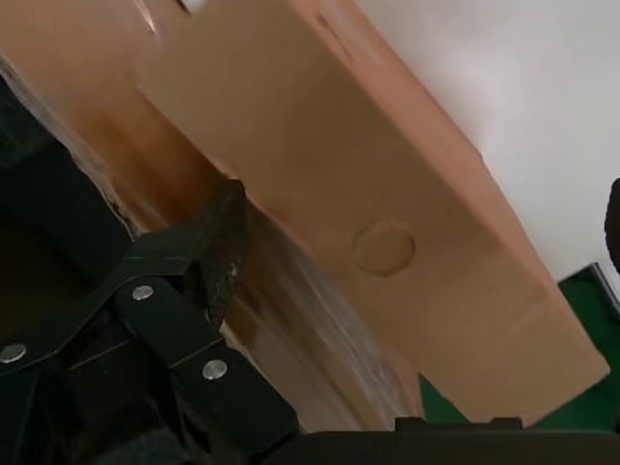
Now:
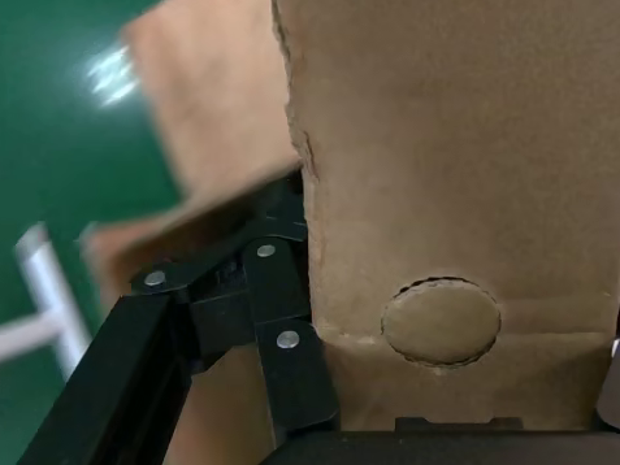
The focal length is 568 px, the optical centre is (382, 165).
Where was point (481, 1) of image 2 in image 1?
moved
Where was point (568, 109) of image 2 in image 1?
moved
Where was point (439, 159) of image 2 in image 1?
moved
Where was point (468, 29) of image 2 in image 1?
moved
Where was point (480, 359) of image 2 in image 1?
moved
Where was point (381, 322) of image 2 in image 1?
moved
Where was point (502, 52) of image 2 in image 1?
moved
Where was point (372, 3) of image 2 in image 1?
moved
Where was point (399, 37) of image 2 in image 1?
moved
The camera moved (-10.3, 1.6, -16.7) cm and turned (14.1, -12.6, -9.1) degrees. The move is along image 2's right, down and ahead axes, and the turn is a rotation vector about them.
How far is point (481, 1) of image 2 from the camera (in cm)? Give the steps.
In image 1: it moved, so can't triangulate
Depth ≈ 8.2 cm
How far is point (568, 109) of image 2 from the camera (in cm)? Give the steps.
In image 1: it moved, so can't triangulate
Depth ≈ 8.7 cm
